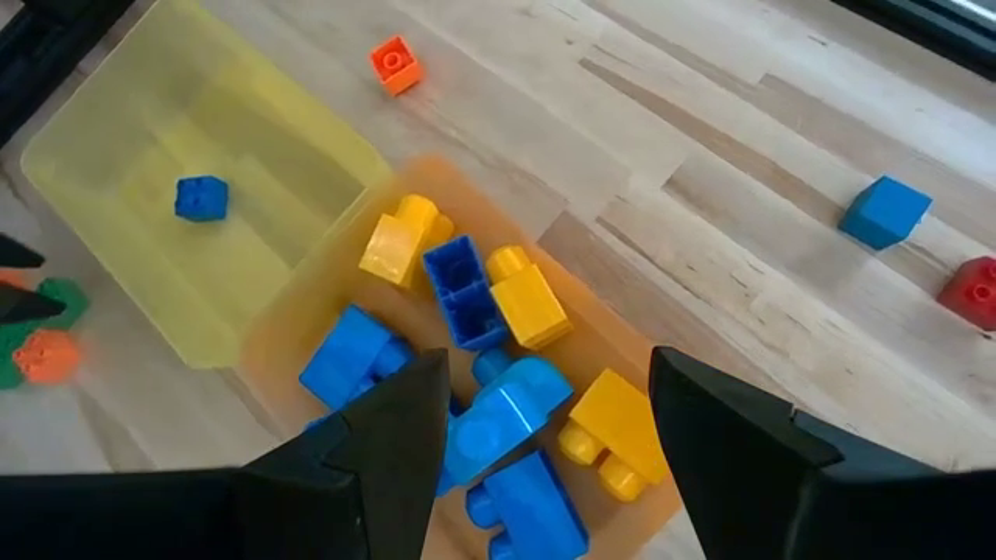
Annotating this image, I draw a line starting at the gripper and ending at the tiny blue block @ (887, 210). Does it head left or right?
right
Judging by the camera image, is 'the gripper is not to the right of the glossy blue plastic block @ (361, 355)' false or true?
false
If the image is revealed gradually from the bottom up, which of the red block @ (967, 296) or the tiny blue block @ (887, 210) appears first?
the red block
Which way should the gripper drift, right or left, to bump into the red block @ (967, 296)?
right
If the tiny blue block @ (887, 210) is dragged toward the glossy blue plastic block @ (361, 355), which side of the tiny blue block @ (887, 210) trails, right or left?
right
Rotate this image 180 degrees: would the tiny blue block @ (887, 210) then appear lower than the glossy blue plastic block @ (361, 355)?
yes
